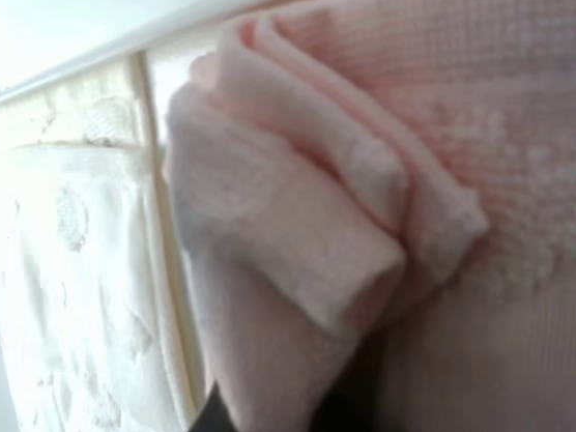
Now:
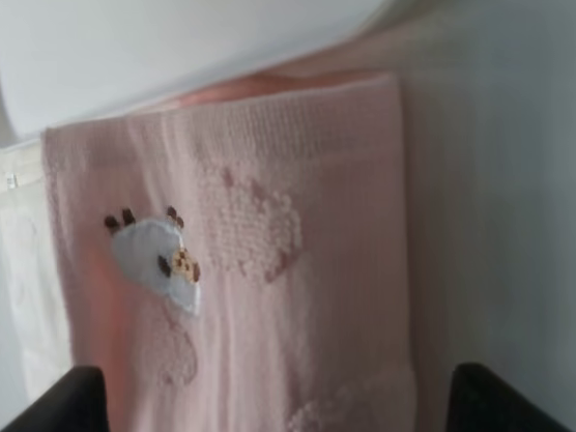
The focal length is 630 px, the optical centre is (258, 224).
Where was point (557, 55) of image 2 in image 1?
out of view
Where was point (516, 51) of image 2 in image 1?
out of view
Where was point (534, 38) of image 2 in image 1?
out of view
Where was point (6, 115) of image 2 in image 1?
out of view
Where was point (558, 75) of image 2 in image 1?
out of view
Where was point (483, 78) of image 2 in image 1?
out of view
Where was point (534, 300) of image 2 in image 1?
out of view
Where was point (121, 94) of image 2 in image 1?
[143, 27]
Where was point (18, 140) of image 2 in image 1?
out of view
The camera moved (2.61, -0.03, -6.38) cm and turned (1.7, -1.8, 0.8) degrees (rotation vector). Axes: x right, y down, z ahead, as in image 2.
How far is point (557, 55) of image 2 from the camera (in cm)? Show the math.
Same point in image 1: out of view, so can't triangulate
Depth by eye: about 11.9 cm
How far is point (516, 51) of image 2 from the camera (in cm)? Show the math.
Same point in image 1: out of view, so can't triangulate
Depth by eye: about 12.6 cm
